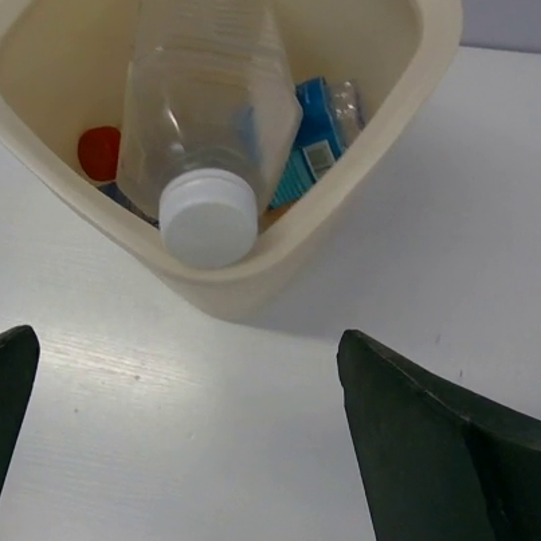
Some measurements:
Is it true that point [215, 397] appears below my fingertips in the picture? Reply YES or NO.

YES

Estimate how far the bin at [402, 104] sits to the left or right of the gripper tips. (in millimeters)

Right 95 mm

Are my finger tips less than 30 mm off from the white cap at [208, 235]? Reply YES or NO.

NO

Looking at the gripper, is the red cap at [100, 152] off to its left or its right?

Left

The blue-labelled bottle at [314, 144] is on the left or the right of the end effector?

Right

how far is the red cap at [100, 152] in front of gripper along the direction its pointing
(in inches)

8.8 in

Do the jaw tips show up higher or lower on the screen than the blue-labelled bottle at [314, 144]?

Lower

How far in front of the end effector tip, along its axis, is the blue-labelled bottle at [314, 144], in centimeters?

18.4 cm

